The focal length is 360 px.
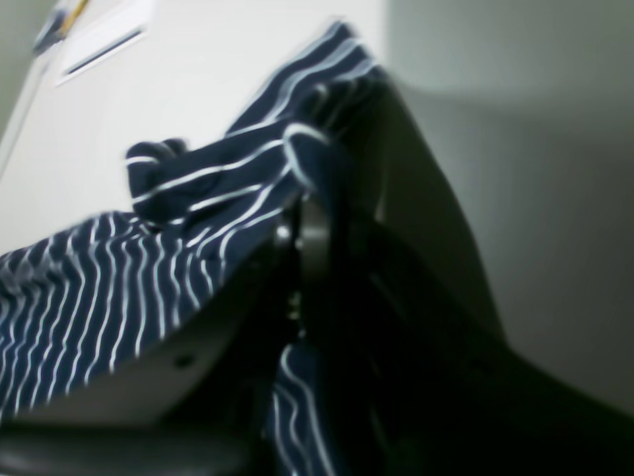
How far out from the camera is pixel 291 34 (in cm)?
28.7

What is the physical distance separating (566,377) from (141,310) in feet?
0.837

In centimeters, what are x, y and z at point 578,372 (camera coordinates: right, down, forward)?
(10.1, 5.2, 13.6)

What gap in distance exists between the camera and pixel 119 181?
1.173 feet

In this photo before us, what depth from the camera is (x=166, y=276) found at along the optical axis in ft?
0.847

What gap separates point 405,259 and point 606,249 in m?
0.113

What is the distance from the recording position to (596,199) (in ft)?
0.488

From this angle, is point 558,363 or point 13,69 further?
point 13,69

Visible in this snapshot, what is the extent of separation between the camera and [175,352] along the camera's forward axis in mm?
62

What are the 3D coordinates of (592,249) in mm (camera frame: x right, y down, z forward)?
(114, 5, 144)

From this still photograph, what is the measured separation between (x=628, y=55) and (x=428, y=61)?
95 mm

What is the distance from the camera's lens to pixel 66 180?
0.423 m

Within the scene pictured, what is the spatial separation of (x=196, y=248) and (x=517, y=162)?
0.200m

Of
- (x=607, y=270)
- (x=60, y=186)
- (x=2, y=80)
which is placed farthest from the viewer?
(x=2, y=80)

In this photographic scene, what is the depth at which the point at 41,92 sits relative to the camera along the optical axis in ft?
1.846

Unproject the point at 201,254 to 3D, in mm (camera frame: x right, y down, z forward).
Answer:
(-77, 11, 246)

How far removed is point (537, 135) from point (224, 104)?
0.237 metres

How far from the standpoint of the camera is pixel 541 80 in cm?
17.4

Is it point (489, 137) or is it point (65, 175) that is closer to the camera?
point (489, 137)

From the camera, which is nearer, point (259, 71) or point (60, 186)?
point (259, 71)

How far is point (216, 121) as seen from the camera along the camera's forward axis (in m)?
0.304

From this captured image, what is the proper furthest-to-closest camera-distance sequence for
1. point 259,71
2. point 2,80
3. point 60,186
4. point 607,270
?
1. point 2,80
2. point 60,186
3. point 259,71
4. point 607,270

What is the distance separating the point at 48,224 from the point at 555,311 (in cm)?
48.0
